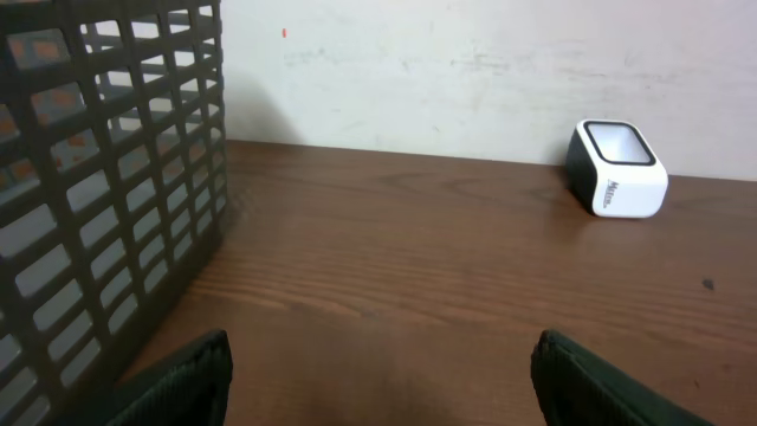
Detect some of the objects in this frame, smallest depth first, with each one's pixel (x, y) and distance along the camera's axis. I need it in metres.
- dark plastic lattice basket: [112, 174]; 0.210 m
- white and black box: [610, 167]; 0.457 m

